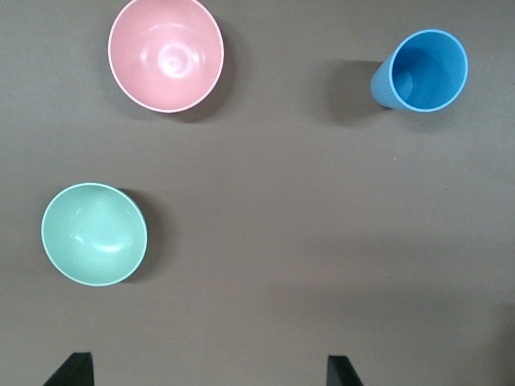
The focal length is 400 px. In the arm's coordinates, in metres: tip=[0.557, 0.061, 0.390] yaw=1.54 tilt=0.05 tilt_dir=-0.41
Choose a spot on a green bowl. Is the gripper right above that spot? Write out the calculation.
Green bowl: at (95, 233)
Where the gripper would land: (234, 217)
Error right in the image ≈ -0.193 m
Error up in the image ≈ -0.021 m
Image right, in the arm's axes = (cos(yaw), sin(yaw)) = (cos(1.54), sin(1.54)) = (0.031, 1.000)
Image up, in the arm's axes = (-sin(yaw), cos(yaw)) = (-1.000, 0.031)
Move = error right · image right + error up · image up = -0.193 · (0.031, 1.000) + (-0.021) · (-1.000, 0.031) = (0.015, -0.194) m
New position = tip + move = (0.557, 0.061) + (0.015, -0.194) = (0.572, -0.133) m
Length of the move = √(0.015² + (-0.194)²) = 0.195 m
Lined up (within 0.02 m)? 0.195 ≥ 0.02, so no
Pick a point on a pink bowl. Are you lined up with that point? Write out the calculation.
Pink bowl: at (166, 47)
Where the gripper would land: (234, 217)
Error right in the image ≈ -0.084 m
Error up in the image ≈ 0.220 m
Image right, in the arm's axes = (cos(yaw), sin(yaw)) = (cos(1.54), sin(1.54)) = (0.031, 1.000)
Image up, in the arm's axes = (-sin(yaw), cos(yaw)) = (-1.000, 0.031)
Move = error right · image right + error up · image up = -0.084 · (0.031, 1.000) + 0.220 · (-1.000, 0.031) = (-0.223, -0.077) m
New position = tip + move = (0.557, 0.061) + (-0.223, -0.077) = (0.334, -0.016) m
Length of the move = √((-0.223)² + (-0.077)²) = 0.236 m
Lined up (within 0.02 m)? 0.236 ≥ 0.02, so no
